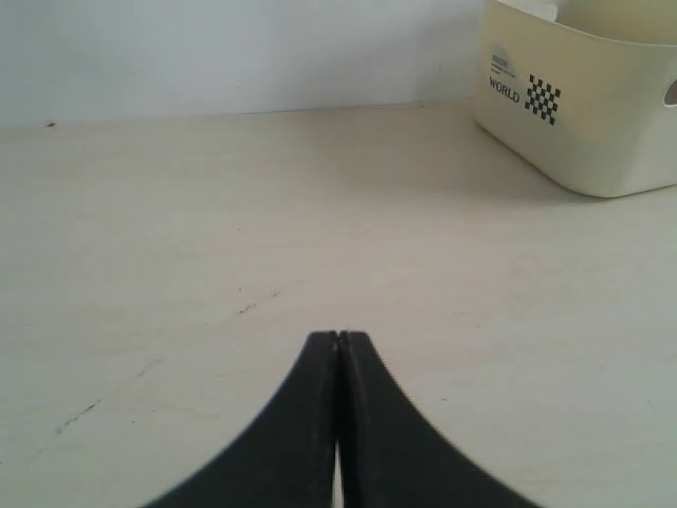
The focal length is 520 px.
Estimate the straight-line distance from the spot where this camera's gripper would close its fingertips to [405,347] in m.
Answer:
0.229

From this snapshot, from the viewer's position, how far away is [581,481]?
26.7 cm

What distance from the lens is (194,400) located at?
31.3 cm

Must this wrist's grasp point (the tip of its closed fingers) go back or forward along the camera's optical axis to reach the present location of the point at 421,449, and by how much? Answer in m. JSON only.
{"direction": "back", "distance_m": 0.048}

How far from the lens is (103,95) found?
61.9 centimetres

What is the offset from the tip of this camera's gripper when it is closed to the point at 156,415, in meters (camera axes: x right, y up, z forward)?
(-0.107, -0.076, 0.186)

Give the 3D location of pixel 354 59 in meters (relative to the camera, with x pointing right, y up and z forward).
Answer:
(0.022, 0.205, 0.628)

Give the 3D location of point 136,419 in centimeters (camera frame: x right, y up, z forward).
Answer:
(-11.5, -11.0, 30.4)

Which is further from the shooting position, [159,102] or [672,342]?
[159,102]

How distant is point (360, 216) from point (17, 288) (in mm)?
276

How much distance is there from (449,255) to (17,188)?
16.46 inches

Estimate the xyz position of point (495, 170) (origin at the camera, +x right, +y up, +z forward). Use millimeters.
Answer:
(159, 59, 523)

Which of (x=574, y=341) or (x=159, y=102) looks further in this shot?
(x=159, y=102)

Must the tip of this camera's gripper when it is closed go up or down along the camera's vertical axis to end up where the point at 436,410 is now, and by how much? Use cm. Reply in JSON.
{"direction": "down", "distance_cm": 7.2}

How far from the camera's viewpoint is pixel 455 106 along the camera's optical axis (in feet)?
2.163

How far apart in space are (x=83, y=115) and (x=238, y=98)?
0.186 m

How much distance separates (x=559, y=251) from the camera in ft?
1.369

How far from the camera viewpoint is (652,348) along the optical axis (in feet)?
1.101

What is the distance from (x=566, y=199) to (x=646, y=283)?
116mm

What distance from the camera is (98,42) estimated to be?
0.582 meters

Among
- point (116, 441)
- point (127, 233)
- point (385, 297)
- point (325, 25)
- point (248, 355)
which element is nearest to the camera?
point (116, 441)

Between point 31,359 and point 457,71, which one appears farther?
point 457,71

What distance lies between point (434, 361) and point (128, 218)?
300 millimetres

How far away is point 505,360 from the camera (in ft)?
1.084

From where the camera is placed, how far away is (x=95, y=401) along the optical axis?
314mm

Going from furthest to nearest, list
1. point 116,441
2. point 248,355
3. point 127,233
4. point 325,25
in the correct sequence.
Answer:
point 325,25, point 127,233, point 248,355, point 116,441

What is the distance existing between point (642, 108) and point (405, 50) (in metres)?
0.292
